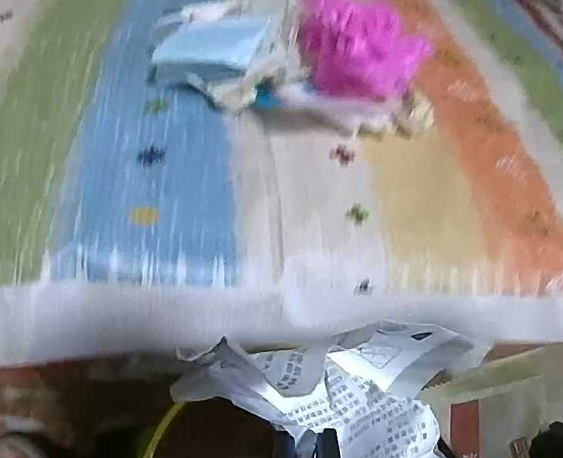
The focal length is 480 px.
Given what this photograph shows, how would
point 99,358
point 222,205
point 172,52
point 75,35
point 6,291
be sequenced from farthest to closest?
point 75,35 → point 172,52 → point 222,205 → point 99,358 → point 6,291

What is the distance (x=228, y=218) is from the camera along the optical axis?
1.027 ft

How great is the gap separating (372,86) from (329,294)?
0.179 m

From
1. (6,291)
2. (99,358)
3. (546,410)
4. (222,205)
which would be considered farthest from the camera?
(222,205)

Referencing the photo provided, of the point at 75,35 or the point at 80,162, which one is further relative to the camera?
the point at 75,35

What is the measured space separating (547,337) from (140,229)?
0.337 m

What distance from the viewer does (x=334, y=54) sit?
0.366 m

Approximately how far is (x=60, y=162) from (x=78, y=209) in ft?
0.168

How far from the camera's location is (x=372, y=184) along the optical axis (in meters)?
0.360

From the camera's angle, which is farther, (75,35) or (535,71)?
(535,71)

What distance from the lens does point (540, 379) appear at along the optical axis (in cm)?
19.0

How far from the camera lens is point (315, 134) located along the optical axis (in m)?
0.384

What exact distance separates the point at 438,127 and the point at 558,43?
0.586 meters

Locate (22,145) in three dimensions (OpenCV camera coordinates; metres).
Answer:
(-0.194, -0.072, 0.323)

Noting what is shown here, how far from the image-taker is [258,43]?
35.8cm

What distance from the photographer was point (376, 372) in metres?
0.155

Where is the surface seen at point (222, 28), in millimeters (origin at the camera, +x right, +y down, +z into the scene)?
(-49, -168, 370)

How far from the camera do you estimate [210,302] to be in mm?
289

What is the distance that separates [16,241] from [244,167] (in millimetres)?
165

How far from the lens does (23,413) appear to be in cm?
35.8

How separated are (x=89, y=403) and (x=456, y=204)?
335 millimetres

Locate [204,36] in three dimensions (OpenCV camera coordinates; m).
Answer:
(-0.062, -0.159, 0.365)

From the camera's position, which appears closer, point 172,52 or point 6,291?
point 6,291
